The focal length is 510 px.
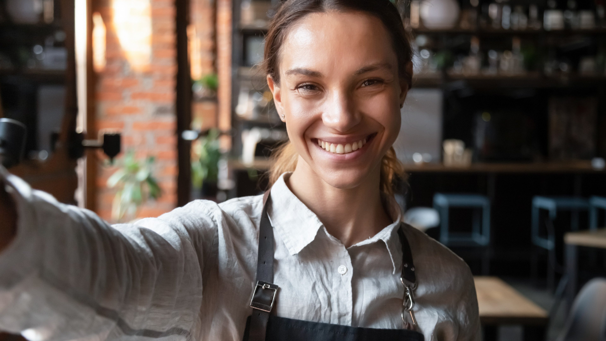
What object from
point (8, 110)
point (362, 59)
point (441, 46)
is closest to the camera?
point (362, 59)

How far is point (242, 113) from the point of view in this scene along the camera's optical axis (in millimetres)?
6082

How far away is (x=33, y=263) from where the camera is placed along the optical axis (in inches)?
20.6

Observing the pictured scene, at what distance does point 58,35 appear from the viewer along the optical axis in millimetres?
1569

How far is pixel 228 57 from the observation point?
272 inches

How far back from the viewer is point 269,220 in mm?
1066

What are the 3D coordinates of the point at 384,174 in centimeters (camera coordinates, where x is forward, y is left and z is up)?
(135, -21, -1)

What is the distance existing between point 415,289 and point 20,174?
3.29 feet

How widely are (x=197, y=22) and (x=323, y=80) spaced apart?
17.1ft

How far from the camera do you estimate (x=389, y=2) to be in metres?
1.09

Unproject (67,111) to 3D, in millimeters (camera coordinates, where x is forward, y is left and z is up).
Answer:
(1673, 767, 193)

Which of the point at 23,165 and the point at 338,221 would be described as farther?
the point at 23,165

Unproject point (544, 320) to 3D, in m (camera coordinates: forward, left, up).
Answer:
(2.07, -0.97, -0.60)

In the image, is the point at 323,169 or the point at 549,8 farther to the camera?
the point at 549,8

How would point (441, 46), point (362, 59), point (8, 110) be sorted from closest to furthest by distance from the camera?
1. point (362, 59)
2. point (8, 110)
3. point (441, 46)

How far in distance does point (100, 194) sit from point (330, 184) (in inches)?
108

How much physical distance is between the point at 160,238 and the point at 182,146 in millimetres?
2908

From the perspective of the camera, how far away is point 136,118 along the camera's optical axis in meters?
3.48

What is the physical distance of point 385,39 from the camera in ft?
3.30

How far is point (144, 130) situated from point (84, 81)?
1.58 ft

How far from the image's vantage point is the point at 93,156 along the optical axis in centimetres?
335

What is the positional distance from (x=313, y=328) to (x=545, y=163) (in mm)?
5947

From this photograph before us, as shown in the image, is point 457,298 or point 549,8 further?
point 549,8
